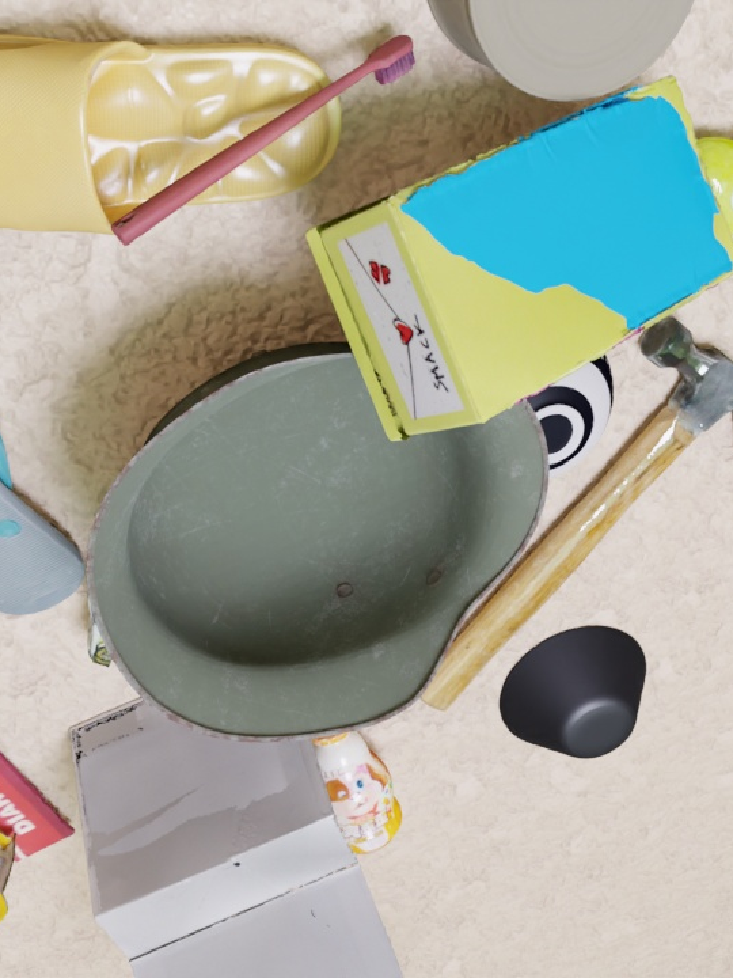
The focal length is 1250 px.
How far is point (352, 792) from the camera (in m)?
0.913
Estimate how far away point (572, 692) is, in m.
0.941
